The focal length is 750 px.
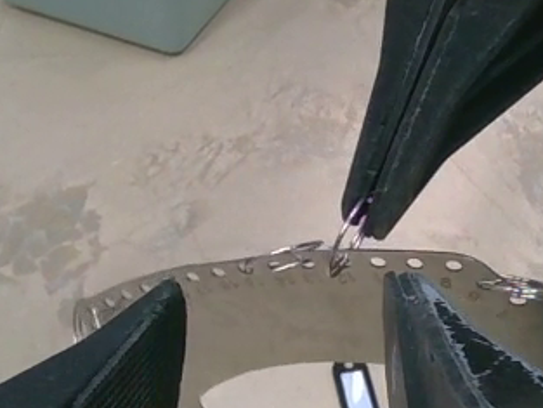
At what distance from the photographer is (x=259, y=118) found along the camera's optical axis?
0.596 m

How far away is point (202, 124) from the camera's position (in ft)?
1.941

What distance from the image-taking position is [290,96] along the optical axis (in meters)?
0.614

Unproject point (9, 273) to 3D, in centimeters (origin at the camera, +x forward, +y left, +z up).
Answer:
(50.5, 17.0, -4.4)

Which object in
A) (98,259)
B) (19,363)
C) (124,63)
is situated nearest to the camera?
(19,363)

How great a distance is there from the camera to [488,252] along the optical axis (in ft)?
1.685

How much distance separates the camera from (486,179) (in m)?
0.556

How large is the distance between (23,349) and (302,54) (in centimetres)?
33.3

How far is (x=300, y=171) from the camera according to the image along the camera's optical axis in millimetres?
561

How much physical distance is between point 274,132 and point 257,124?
0.016 metres

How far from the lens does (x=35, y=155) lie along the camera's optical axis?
57.2cm

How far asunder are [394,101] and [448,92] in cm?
1.3

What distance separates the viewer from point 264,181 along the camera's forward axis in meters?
0.555

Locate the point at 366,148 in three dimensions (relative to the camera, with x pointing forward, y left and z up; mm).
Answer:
(173, -23, 13)

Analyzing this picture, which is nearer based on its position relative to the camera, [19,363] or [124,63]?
[19,363]

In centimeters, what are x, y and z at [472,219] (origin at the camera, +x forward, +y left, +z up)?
(53.2, -14.6, -1.1)

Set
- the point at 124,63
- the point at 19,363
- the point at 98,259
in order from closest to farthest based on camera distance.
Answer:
the point at 19,363
the point at 98,259
the point at 124,63

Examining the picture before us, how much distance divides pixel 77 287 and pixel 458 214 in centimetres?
26.8

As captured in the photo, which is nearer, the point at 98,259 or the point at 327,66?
the point at 98,259

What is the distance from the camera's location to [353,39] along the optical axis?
66.2 cm

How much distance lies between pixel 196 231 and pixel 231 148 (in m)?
0.081

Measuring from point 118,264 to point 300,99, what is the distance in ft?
0.671

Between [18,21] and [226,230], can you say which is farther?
[18,21]
